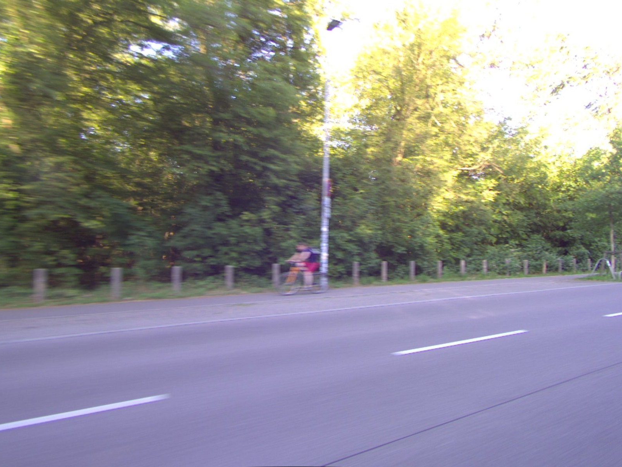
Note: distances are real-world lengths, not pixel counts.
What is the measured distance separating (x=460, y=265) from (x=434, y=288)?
6.43 metres

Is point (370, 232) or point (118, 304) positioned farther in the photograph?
point (370, 232)

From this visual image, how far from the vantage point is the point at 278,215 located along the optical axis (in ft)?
51.2

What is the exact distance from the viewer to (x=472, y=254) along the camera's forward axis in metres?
19.3

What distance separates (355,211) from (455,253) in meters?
7.17

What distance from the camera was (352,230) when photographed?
1437 cm

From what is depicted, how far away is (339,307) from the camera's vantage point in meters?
8.40

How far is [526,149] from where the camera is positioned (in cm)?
2169

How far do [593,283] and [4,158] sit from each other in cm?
1942

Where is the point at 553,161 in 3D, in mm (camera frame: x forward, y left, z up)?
(25220, -15565, 4436)

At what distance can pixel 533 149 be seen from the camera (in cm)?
2310

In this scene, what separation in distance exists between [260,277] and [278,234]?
1.65 meters

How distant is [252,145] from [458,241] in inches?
454

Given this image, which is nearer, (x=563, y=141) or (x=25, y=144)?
(x=25, y=144)

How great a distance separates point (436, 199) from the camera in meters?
16.8

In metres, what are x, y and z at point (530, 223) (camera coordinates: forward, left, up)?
(25.05, -14.05, 0.60)

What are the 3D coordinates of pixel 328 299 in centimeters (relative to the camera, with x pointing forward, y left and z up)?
(951, -43, -158)

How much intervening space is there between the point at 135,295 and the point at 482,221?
16800 millimetres

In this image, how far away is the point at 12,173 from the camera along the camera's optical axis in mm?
10707

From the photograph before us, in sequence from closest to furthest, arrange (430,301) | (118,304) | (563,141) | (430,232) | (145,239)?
(118,304) < (430,301) < (145,239) < (430,232) < (563,141)

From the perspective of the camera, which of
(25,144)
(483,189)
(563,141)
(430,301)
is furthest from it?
(563,141)

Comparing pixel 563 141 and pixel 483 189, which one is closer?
pixel 483 189

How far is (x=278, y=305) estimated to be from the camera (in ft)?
27.9
